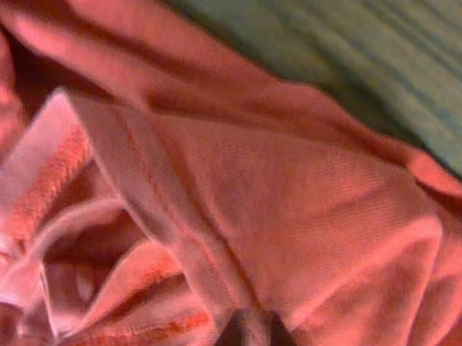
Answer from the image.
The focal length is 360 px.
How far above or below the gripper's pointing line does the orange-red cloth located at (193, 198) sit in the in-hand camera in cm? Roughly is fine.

Up by 3 cm

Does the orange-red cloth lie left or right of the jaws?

Left

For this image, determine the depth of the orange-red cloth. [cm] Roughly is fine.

9 cm

